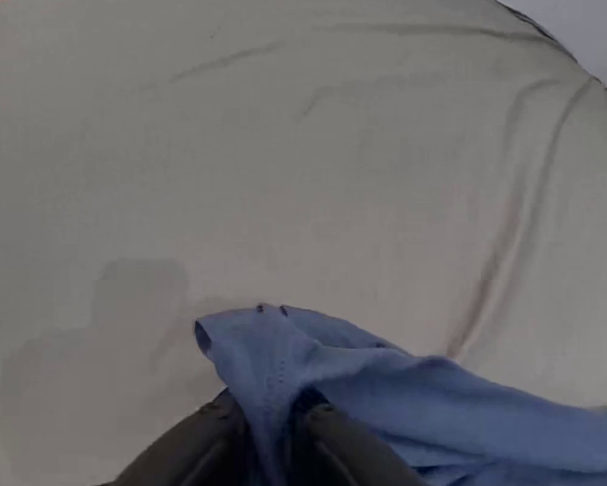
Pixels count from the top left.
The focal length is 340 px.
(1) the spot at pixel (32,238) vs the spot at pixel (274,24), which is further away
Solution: the spot at pixel (274,24)
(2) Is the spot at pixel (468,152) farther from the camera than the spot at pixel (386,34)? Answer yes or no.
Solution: no
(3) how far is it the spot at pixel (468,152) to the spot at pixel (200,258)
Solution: 28.9cm
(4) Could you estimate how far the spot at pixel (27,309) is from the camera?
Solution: 16.0cm
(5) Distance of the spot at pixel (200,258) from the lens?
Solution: 20.7cm
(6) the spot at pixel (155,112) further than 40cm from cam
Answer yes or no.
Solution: no
